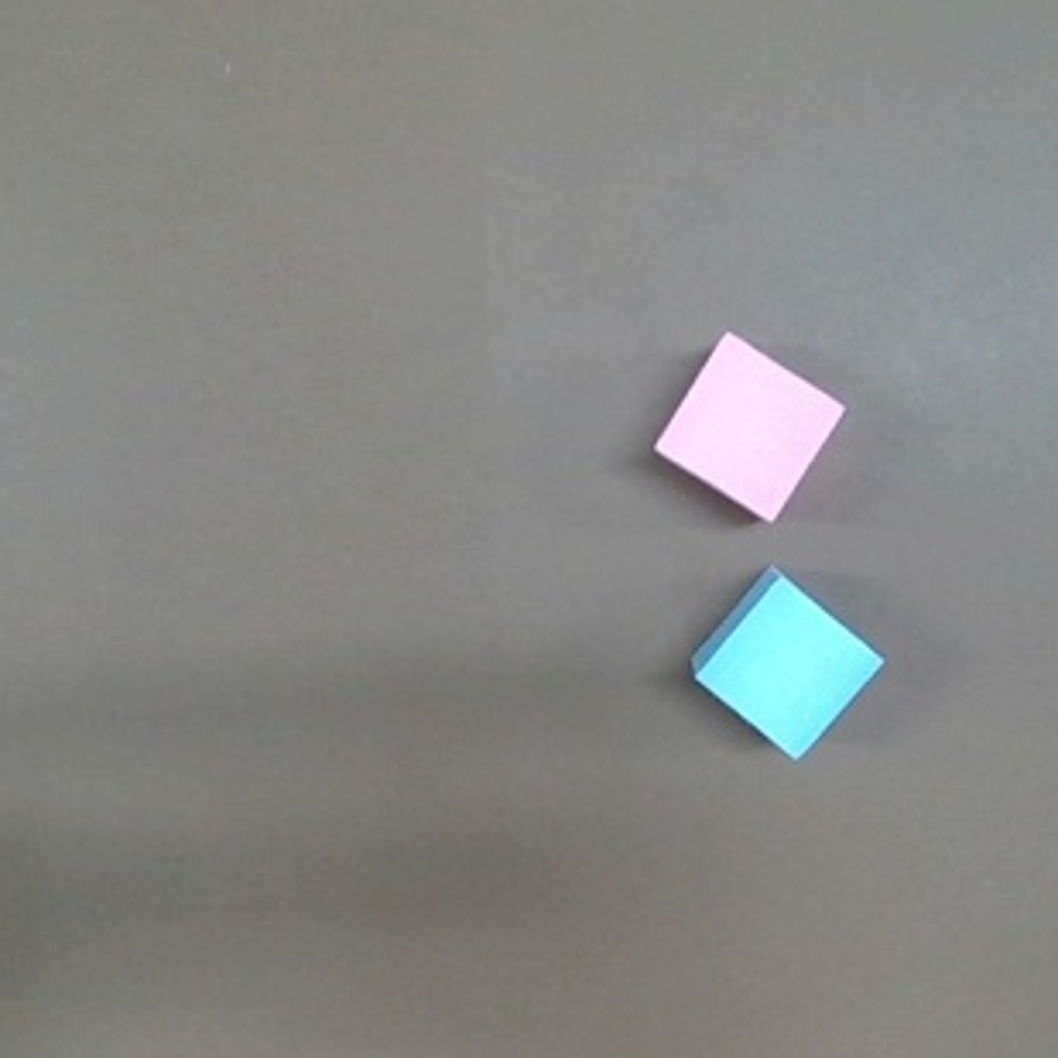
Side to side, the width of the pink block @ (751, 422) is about 6 cm.
